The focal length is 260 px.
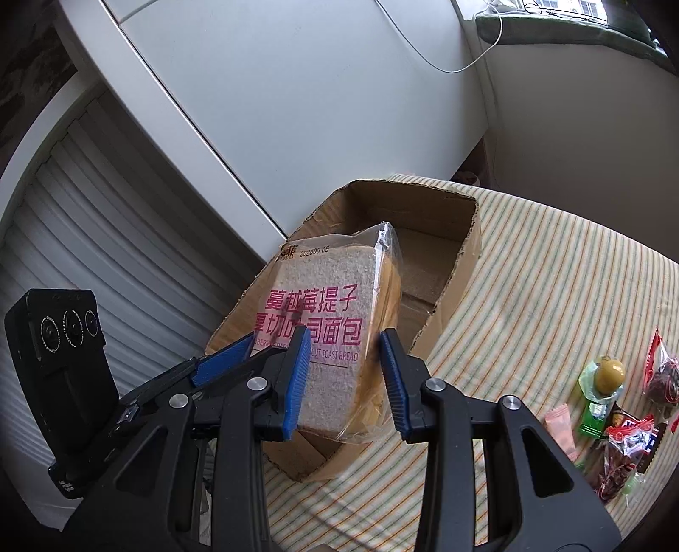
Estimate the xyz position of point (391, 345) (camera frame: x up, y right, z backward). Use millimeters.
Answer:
(-31, 21, -101)

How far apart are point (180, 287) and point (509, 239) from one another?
1.509 feet

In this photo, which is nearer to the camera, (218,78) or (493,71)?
(218,78)

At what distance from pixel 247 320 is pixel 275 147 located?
0.191 m

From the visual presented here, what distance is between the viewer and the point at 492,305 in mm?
199

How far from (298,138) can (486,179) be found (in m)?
0.648

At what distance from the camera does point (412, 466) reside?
0.147m

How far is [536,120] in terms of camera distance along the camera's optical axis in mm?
424

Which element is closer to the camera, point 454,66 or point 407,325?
point 407,325

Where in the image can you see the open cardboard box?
[463,238]

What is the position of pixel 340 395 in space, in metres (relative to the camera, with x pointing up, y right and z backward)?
(-0.055, 0.000, -0.105)

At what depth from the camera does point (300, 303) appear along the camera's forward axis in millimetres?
131

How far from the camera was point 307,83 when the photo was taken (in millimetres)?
252

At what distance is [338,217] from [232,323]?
16.9cm

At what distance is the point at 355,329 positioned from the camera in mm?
111

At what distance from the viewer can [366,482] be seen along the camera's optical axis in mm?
152

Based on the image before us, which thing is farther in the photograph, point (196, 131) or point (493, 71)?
point (493, 71)

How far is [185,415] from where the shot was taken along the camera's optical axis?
0.188 ft
